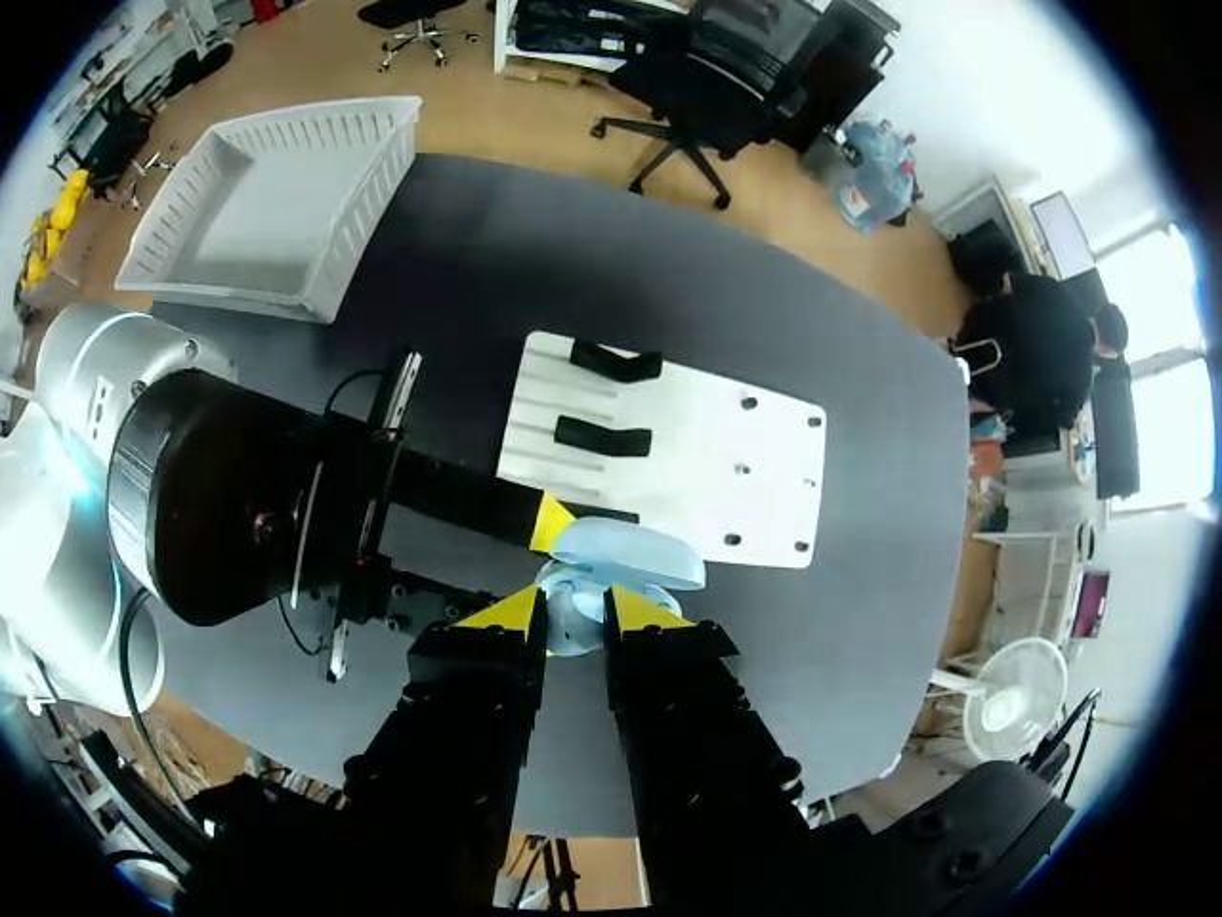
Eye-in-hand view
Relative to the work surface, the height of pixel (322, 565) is 18.0 cm.
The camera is 31.2 cm above the work surface.
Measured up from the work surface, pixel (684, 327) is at 0.0 cm.
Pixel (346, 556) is 17.8 cm above the work surface.
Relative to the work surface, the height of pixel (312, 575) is 18.1 cm.
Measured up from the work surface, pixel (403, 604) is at 17.1 cm.
